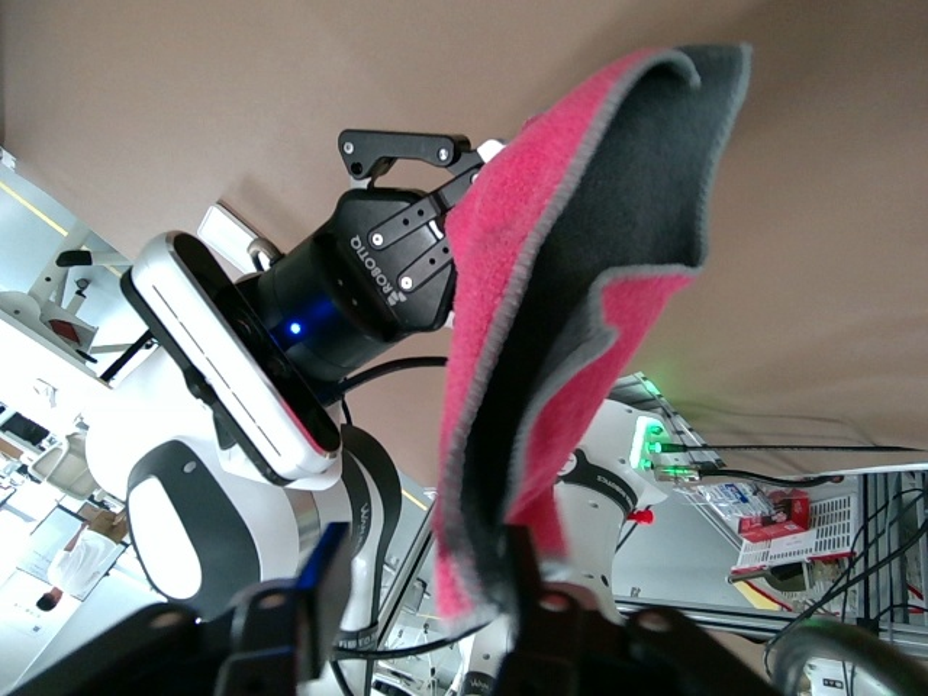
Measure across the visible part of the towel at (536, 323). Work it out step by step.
Actual size ≈ 15.6 cm
Edges: (436, 539), (664, 50)
Apparent size = √((664 − 436)² + (539 − 50)²) = 540 px
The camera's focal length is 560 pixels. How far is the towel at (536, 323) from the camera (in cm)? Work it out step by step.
Depth = focal length × actual size / apparent size = 560 × 15.6 / 540 = 16.2 cm
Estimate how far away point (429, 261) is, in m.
0.281
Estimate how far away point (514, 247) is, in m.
0.146
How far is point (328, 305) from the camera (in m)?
0.273
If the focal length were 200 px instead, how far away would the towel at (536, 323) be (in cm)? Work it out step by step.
Depth = focal length × actual size / apparent size = 200 × 15.6 / 540 = 5.8 cm
